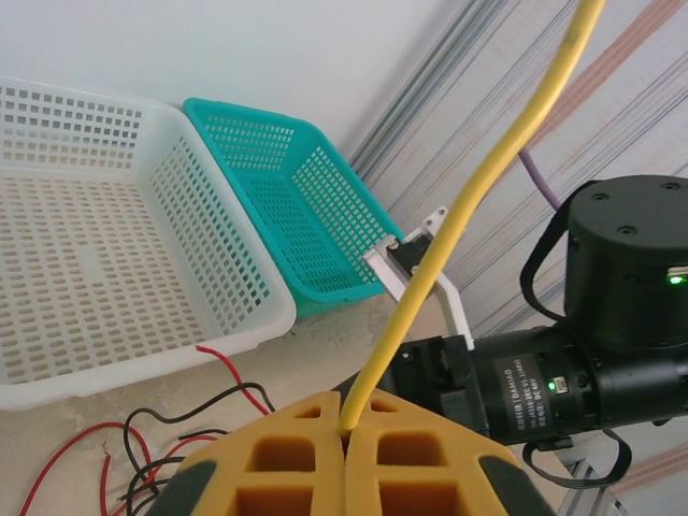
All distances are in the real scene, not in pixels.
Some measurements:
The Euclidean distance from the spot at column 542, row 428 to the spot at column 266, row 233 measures 34cm.
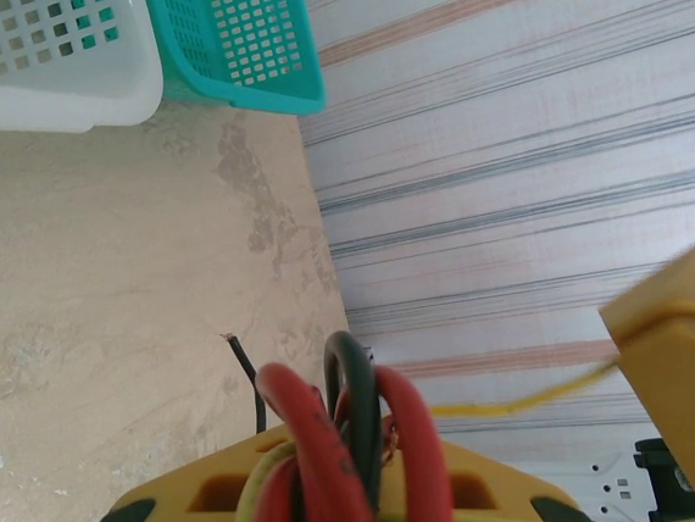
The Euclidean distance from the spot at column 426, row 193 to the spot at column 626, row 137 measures 28cm.
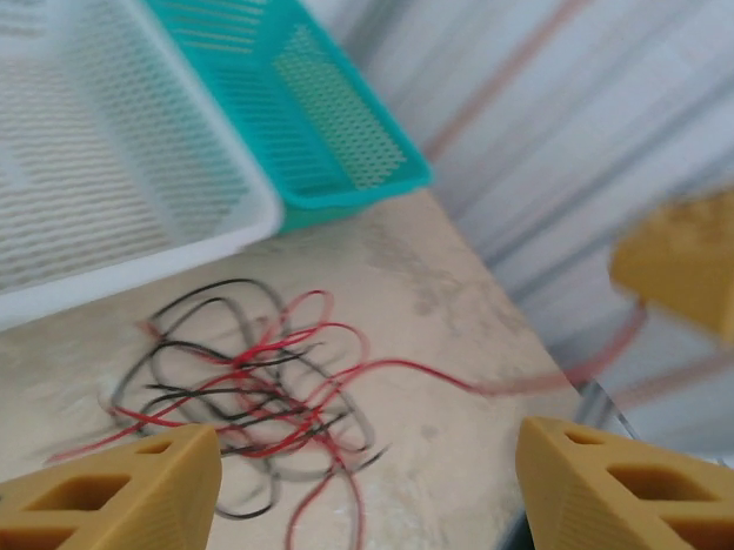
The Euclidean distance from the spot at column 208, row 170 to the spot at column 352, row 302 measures 22cm.
